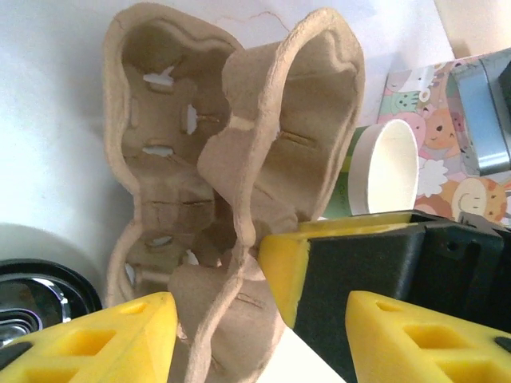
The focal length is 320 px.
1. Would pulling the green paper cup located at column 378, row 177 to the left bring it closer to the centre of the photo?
yes
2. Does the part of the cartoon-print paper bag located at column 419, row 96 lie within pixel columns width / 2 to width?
yes
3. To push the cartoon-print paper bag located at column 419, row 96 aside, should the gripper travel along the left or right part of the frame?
right
